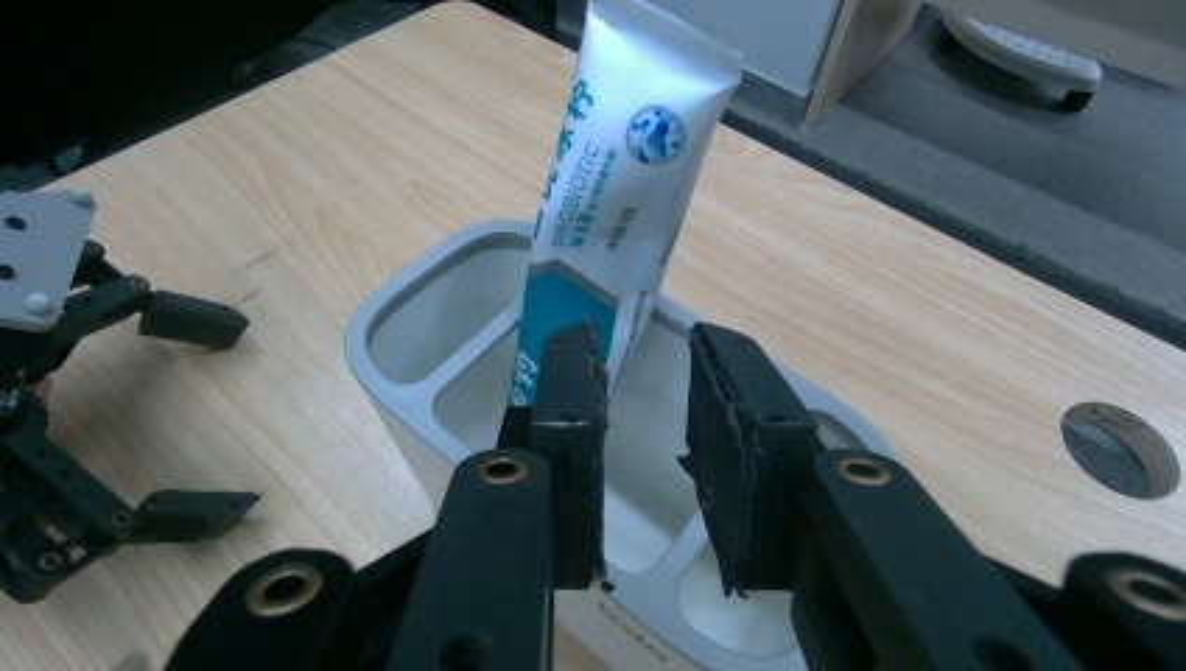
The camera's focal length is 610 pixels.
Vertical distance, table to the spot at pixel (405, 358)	0.091 meters
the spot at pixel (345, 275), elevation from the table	0.000 meters
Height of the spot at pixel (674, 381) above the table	0.086 meters
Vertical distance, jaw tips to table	0.160 meters
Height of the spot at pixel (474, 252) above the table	0.106 meters
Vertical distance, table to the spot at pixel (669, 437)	0.057 meters
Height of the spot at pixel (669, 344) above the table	0.101 meters
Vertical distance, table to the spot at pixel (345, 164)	0.000 meters
